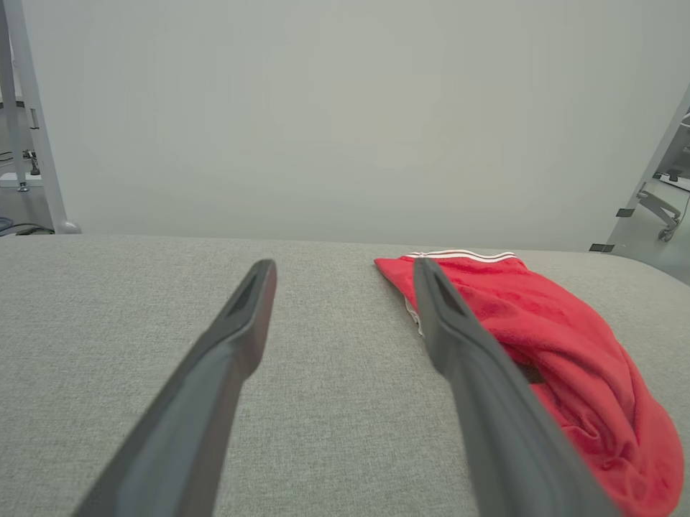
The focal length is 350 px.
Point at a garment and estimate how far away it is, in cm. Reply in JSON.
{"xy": [556, 338], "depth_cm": 24.3}
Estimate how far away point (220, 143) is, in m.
0.627
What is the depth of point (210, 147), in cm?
62.8
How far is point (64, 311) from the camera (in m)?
0.296
